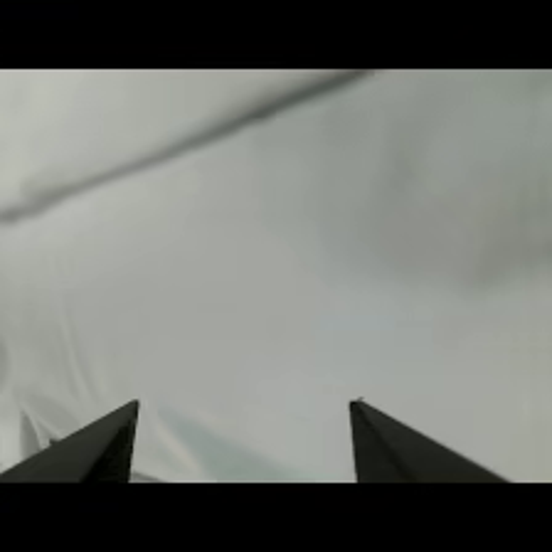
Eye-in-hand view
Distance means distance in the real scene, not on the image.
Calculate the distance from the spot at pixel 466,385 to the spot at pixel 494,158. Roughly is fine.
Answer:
roughly 86 mm
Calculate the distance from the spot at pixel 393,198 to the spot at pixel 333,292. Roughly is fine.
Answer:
roughly 51 mm
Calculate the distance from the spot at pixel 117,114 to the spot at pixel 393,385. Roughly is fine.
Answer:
roughly 216 mm
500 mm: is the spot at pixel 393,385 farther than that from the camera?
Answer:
no
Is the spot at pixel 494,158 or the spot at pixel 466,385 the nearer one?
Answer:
the spot at pixel 494,158
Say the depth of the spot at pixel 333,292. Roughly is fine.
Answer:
roughly 253 mm
